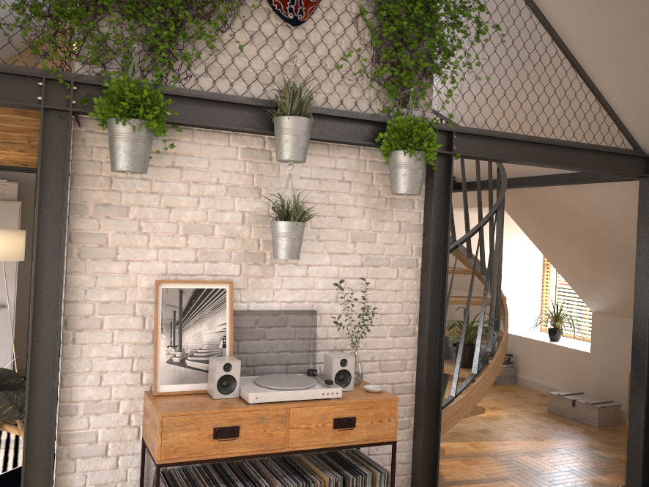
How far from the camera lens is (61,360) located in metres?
3.22

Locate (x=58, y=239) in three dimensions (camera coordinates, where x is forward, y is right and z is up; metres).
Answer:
(3.15, -1.29, 0.02)

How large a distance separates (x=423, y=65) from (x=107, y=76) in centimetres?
182

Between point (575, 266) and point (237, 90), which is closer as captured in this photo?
point (237, 90)

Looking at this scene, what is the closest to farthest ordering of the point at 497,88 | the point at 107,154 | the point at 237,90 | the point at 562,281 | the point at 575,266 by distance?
the point at 107,154 < the point at 237,90 < the point at 497,88 < the point at 575,266 < the point at 562,281

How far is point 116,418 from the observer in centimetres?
334

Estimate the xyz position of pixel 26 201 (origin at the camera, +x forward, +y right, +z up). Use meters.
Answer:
(7.41, -3.42, 0.49)

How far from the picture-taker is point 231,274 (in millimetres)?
3558

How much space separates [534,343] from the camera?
324 inches

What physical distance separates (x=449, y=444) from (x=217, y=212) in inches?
137

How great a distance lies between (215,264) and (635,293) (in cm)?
322

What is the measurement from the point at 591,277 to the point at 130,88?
17.7 ft

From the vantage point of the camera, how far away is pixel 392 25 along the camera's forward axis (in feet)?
12.6

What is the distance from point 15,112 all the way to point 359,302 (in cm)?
221

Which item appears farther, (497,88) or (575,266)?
(575,266)

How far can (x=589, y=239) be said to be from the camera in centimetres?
621

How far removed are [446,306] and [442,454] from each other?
105 centimetres

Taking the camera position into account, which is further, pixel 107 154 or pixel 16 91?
pixel 107 154

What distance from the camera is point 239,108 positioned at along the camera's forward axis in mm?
3502

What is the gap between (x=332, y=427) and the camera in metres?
3.33

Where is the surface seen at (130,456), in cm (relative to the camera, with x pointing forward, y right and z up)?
(337, -100, -110)

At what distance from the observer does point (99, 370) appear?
329 centimetres

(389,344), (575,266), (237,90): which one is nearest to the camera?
(237,90)
